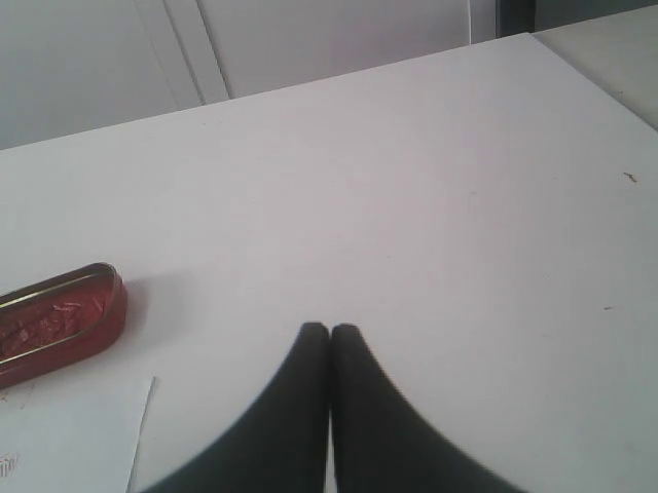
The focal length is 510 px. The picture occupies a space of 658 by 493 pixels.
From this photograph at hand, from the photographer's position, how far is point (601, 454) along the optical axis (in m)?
0.24

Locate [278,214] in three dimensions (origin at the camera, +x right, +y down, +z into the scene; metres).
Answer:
(-0.045, -0.011, 0.461)

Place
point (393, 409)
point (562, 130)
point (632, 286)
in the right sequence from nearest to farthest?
point (393, 409) → point (632, 286) → point (562, 130)

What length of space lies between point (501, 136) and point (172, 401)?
0.37 meters

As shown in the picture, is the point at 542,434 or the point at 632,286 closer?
the point at 542,434

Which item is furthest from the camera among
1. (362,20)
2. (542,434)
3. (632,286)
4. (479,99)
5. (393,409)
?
(362,20)

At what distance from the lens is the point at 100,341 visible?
0.37 m

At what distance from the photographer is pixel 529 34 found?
67.2cm

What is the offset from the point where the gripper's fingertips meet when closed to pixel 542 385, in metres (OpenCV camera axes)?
(0.117, 0.055, 0.158)

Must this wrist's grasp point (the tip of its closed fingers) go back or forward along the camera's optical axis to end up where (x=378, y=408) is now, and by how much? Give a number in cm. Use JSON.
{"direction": "back", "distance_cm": 3.8}

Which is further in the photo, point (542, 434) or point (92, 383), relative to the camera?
point (92, 383)

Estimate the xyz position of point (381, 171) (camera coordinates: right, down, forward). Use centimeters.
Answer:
(5.2, -5.3, 48.2)

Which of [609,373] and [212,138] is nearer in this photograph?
[609,373]

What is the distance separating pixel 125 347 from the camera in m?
0.37

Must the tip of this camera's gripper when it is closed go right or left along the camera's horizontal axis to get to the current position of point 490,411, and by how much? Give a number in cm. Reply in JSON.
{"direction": "right", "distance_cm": 8.8}

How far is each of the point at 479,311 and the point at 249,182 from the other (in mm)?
278

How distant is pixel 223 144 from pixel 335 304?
312 mm

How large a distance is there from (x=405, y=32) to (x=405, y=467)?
0.85 metres

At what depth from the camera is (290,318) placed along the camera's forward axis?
355 mm

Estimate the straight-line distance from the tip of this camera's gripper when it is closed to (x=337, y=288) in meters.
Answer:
0.25

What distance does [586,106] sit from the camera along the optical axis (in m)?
0.50

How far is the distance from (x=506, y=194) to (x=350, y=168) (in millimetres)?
151

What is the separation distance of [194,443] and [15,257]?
316 millimetres

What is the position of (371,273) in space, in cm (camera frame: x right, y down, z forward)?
(3.3, 3.5, 37.5)

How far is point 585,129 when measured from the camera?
46.7 cm

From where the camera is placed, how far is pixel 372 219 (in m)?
0.43

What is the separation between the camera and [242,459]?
2.61 inches
